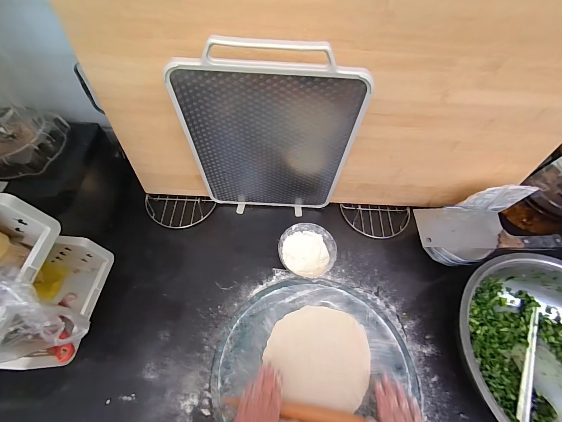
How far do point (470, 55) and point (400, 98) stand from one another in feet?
0.352

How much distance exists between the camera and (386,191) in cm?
60.2

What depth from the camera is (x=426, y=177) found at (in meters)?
0.573

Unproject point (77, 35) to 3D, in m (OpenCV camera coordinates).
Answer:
(-0.300, -0.258, 0.372)

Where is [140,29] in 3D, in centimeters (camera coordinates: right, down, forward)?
(-20.5, -26.4, 36.9)

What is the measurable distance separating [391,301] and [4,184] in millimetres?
743

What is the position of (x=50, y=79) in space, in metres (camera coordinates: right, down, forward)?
(-0.458, -0.261, 0.502)

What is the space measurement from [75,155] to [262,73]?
0.431m

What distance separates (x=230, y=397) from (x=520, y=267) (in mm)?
619

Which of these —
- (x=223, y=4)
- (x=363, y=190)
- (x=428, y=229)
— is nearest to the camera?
(x=223, y=4)

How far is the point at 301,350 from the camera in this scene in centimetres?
48.3

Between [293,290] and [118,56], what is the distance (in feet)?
1.682

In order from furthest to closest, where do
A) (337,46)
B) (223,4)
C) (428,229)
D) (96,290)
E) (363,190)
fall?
(363,190) → (428,229) → (96,290) → (337,46) → (223,4)

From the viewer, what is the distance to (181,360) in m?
0.471

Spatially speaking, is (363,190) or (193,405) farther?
(363,190)

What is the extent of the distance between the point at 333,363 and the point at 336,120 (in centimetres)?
43.5

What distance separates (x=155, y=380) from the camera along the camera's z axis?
1.487 ft

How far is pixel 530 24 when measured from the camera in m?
0.358

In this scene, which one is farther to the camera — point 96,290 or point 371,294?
point 371,294

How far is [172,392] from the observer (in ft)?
1.464

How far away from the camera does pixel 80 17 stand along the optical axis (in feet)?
1.166

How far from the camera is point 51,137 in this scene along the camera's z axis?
0.472m

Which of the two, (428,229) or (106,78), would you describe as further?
(428,229)
